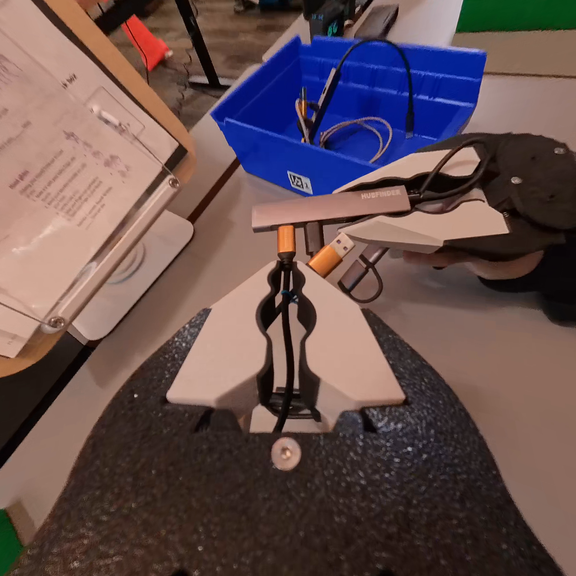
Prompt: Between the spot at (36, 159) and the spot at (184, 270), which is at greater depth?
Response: The spot at (184, 270).

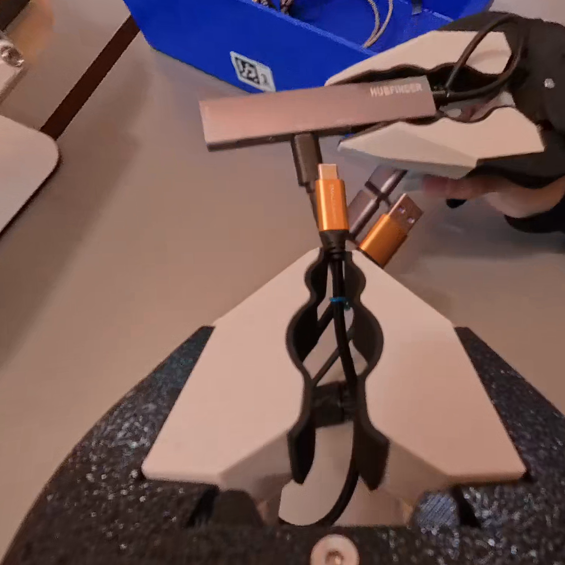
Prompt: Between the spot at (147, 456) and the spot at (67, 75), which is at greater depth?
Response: The spot at (67, 75).

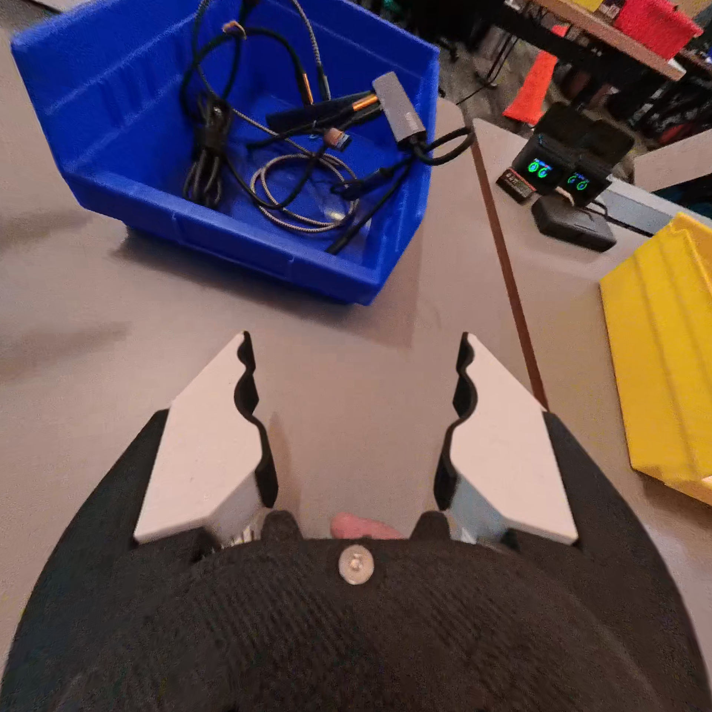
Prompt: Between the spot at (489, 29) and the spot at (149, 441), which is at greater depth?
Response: The spot at (489, 29).

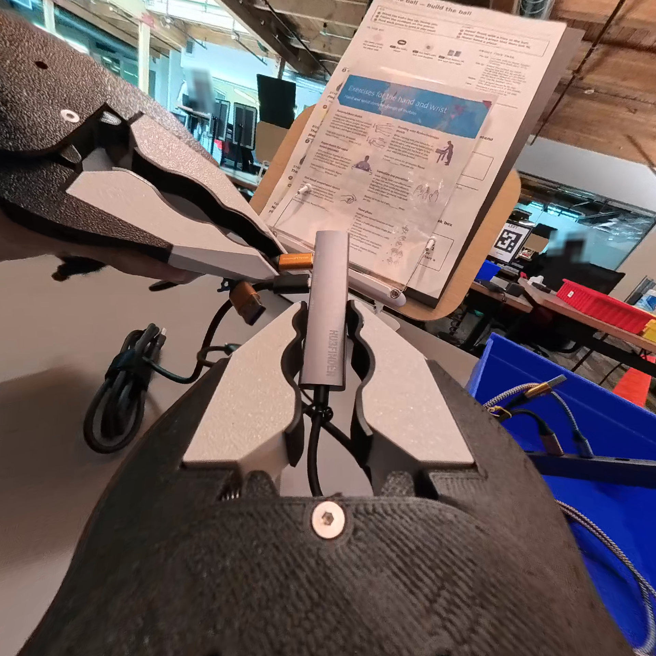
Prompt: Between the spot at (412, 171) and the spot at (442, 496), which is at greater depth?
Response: The spot at (412, 171).

